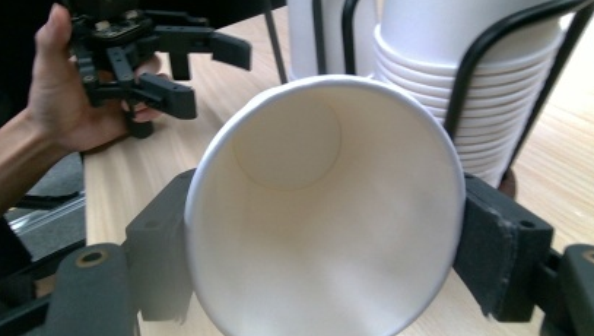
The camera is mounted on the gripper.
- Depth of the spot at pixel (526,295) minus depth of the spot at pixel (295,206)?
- Looks like -72 millimeters.
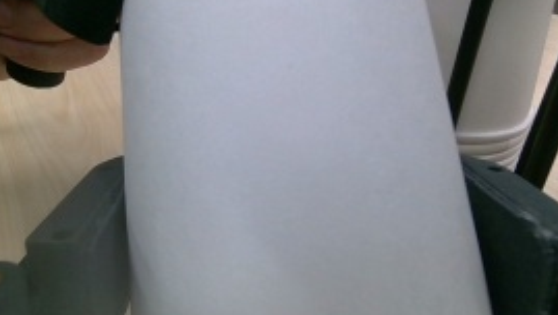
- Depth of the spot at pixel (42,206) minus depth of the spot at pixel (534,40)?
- Looks like 45 millimeters.
